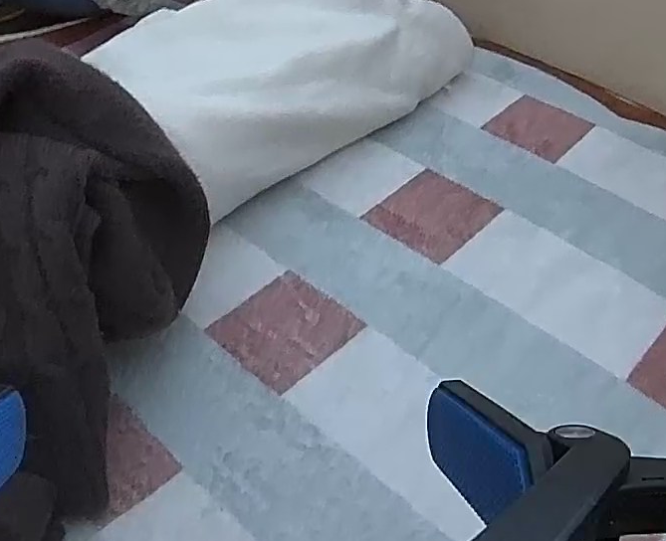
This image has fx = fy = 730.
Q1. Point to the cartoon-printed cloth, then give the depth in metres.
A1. I can't find the cartoon-printed cloth in this picture.

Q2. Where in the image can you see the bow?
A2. No bow in view, so I can't say.

Q3. distance from camera to pixel (230, 216)? Answer in a sentence.
A3. Pixel (230, 216) sits 0.524m from the camera.

Q4. How far does the checked rug at (484, 254) lie from the point of view of this shot? Answer in a sentence.
A4. The range from the camera to the checked rug at (484, 254) is 0.486m.

Q5. Estimate the camera's range to pixel (214, 341). Answer in a sentence.
A5. The picture puts pixel (214, 341) at a depth of 0.448m.

